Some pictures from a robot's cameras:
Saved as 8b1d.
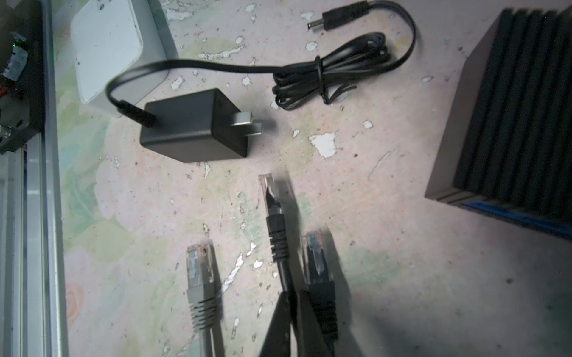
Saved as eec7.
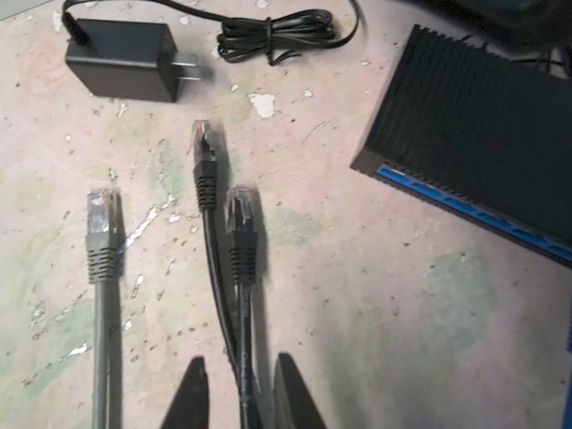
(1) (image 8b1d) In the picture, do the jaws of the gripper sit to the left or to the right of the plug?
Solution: right
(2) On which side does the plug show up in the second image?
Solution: left
